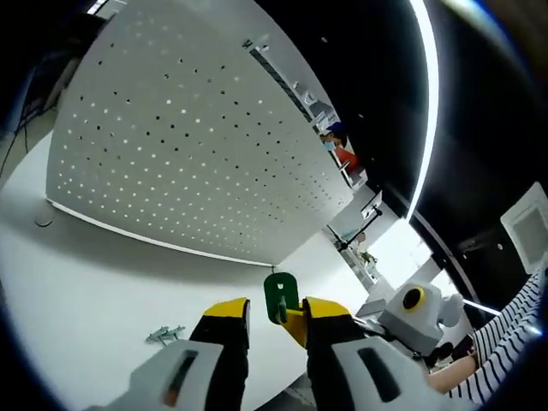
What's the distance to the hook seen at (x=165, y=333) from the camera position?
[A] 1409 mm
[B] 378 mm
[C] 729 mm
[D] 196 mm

[D] 196 mm

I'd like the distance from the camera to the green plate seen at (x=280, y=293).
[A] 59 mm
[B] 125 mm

[B] 125 mm

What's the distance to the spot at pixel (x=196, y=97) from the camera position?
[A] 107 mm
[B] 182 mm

[B] 182 mm

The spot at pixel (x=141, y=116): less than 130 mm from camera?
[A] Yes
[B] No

[B] No

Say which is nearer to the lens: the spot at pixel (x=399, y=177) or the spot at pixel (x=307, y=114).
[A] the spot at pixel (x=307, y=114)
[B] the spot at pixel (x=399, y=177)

[A] the spot at pixel (x=307, y=114)

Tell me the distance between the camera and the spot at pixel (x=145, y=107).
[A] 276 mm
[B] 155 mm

[B] 155 mm

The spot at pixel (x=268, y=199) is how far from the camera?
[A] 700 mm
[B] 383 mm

[B] 383 mm

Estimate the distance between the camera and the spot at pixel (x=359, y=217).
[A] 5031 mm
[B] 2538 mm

[A] 5031 mm

